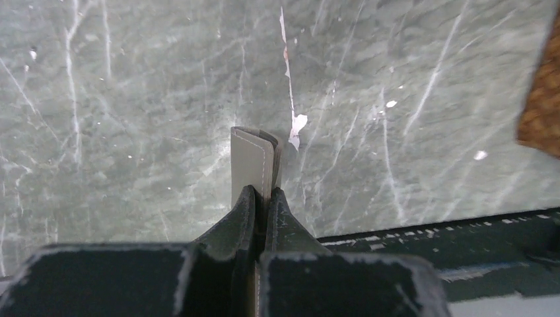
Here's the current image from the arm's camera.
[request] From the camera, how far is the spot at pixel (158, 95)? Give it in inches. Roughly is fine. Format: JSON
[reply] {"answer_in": 9}
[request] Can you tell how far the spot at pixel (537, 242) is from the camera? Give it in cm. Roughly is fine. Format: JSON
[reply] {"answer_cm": 31}
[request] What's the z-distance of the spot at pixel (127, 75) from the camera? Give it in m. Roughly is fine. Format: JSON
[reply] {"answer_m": 0.23}
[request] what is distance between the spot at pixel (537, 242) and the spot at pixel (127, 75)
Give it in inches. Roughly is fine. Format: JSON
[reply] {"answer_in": 18}
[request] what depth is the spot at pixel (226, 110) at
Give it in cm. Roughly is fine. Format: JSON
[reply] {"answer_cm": 24}
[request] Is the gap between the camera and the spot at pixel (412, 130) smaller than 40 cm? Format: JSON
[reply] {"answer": true}
